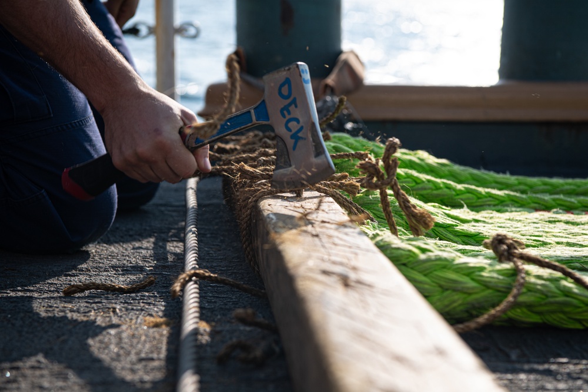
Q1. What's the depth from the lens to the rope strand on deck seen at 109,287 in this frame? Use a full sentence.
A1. The range from the camera to the rope strand on deck seen at 109,287 is 1026 millimetres.

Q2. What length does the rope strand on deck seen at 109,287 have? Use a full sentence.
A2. Based on the photo, the length of the rope strand on deck seen at 109,287 is estimated at 105 millimetres.

